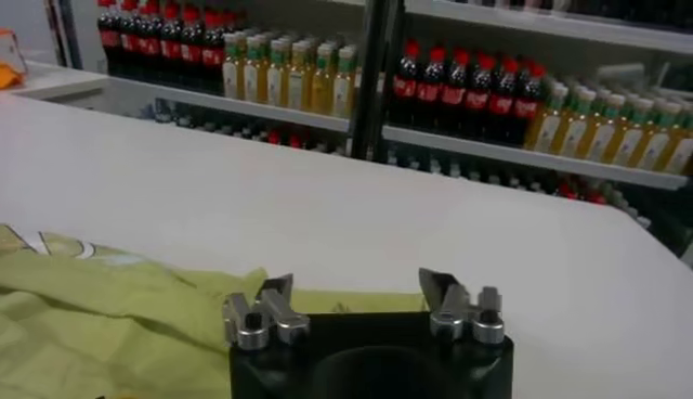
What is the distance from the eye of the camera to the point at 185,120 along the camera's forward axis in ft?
4.310

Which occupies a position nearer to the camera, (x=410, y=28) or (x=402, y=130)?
(x=402, y=130)

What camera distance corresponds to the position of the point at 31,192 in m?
0.425

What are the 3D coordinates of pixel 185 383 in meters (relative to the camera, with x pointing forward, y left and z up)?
(0.243, 0.113, -0.122)

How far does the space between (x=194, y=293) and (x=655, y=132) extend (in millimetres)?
1232

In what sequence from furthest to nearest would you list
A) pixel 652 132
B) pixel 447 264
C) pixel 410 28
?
pixel 410 28 → pixel 652 132 → pixel 447 264

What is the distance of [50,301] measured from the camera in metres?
0.293

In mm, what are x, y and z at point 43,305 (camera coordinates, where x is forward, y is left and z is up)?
(286, 246, -81)

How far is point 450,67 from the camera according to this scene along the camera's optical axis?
3.410ft

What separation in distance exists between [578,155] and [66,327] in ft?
4.002

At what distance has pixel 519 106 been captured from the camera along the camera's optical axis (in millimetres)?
1036

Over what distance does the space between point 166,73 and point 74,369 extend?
1166 mm

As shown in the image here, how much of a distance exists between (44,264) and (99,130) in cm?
37.3

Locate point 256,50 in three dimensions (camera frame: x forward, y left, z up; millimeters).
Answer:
(1107, 293, 474)

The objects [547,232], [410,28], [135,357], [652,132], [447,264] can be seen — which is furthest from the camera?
[410,28]

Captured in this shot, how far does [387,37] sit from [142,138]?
655mm

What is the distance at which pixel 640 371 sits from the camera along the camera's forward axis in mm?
306

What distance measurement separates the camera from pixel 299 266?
36.9 cm

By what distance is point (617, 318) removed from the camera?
0.361 metres

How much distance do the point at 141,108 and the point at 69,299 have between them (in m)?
1.337

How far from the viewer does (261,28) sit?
1.340m

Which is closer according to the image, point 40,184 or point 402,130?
point 40,184

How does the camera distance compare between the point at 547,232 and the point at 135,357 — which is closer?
the point at 135,357
